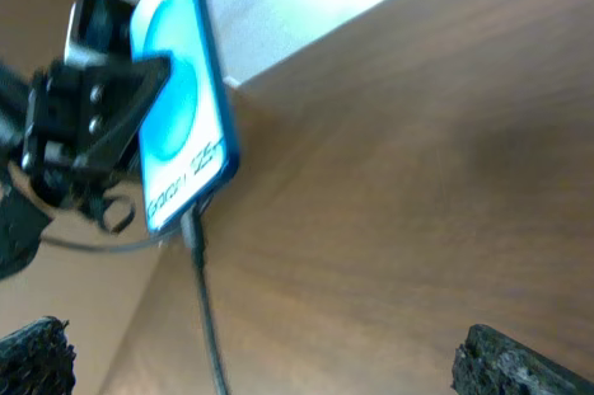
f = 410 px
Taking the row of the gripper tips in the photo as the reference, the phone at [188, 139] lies above it.
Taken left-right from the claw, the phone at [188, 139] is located 3.7 centimetres left.
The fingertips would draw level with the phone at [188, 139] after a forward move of 10.9 centimetres.
